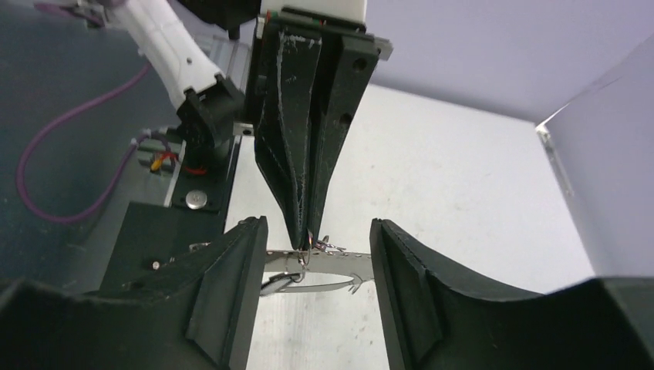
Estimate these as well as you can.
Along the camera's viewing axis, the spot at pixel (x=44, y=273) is 40 cm out.
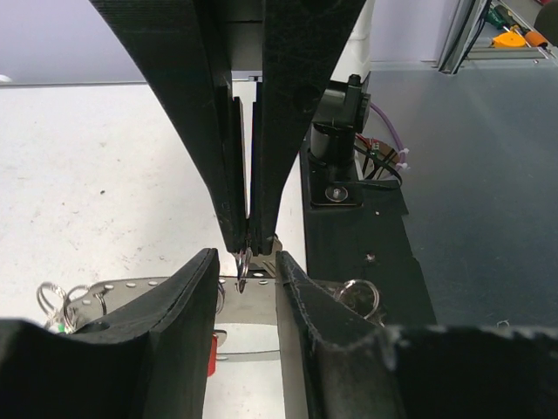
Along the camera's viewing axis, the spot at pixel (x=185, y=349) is 9 cm out.
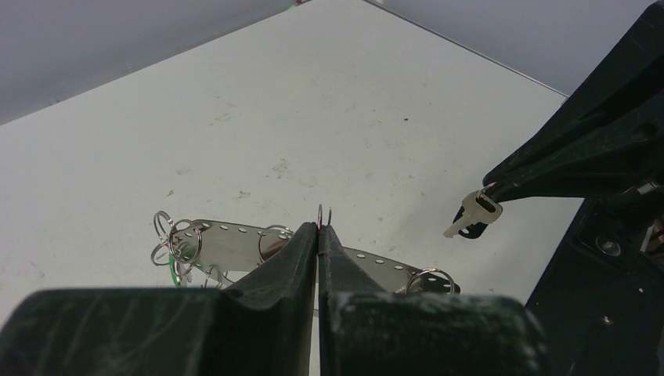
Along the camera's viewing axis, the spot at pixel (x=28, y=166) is 46 cm out.
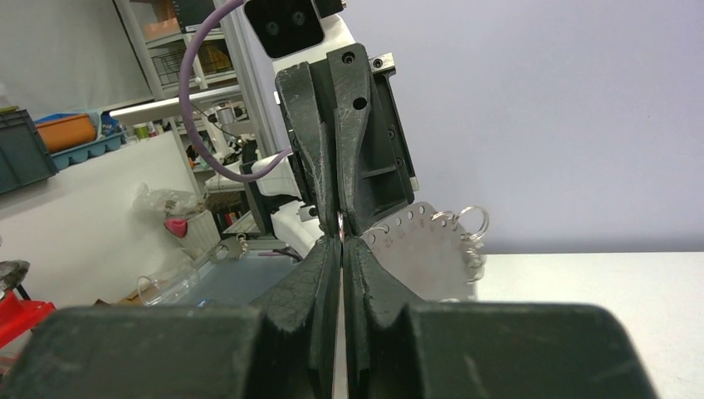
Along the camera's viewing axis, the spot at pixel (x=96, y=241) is 217 cm out.
